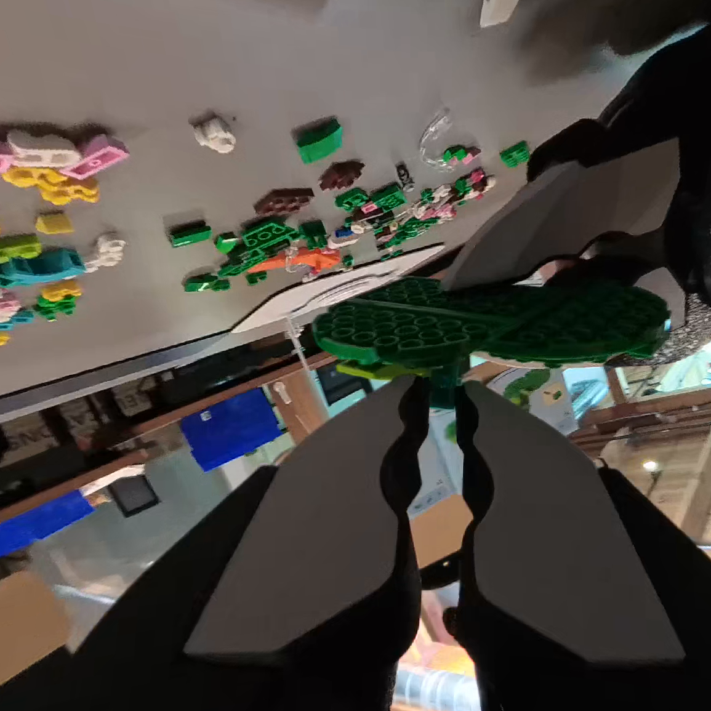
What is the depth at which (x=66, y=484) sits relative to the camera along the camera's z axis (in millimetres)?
1544

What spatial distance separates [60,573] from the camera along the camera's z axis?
340.2cm

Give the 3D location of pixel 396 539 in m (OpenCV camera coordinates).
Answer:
(0.007, 0.030, 0.075)

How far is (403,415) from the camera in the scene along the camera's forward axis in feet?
0.356

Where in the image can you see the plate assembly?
(489, 321)

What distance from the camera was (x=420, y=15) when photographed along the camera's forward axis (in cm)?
15.0

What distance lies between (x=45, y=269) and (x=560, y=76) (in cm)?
22.5

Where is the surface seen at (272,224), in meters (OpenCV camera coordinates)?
(-0.036, -0.060, 0.265)

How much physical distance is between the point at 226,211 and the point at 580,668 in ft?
0.745

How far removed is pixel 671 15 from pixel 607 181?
0.115 meters

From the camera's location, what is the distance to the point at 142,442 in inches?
149.85

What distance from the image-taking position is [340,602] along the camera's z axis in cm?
6.6

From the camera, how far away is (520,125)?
0.904 ft

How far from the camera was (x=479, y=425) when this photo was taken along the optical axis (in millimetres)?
102
